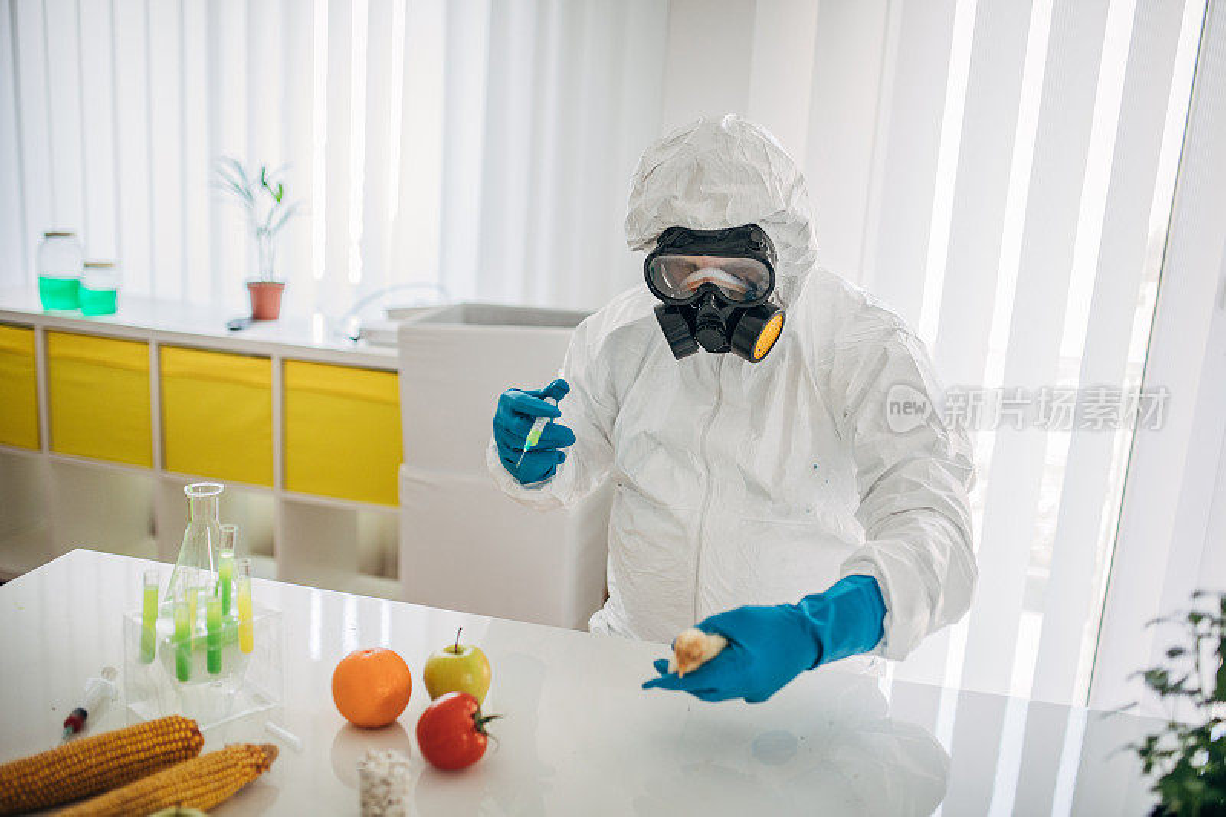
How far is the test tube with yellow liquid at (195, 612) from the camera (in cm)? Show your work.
Edges: (192, 585), (194, 648)
Real span ≈ 7.3 cm
Span in pixels = √((194 − 192)² + (648 − 585)²) = 63 px
Focal length ≈ 950 px
Depth = focal length × real span ÷ span in pixels = 950 × 7.3 ÷ 63 = 110.1 cm
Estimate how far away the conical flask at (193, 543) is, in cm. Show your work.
Edges: (194, 482), (172, 601)
Real span ≈ 14.4 cm
Span in pixels = √((194 − 172)² + (601 − 482)²) = 121 px
Depth = focal length × real span ÷ span in pixels = 950 × 14.4 ÷ 121 = 113.1 cm
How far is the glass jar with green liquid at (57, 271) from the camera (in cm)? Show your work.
Edges: (60, 231), (60, 311)
Real span ≈ 25.2 cm
Span in pixels = 311 − 231 = 80 px
Depth = focal length × real span ÷ span in pixels = 950 × 25.2 ÷ 80 = 299.2 cm
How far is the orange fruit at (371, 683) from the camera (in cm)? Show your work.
Edges: (331, 688), (412, 688)
Real span ≈ 9.6 cm
Span in pixels = 412 − 331 = 81 px
Depth = focal length × real span ÷ span in pixels = 950 × 9.6 ÷ 81 = 112.6 cm
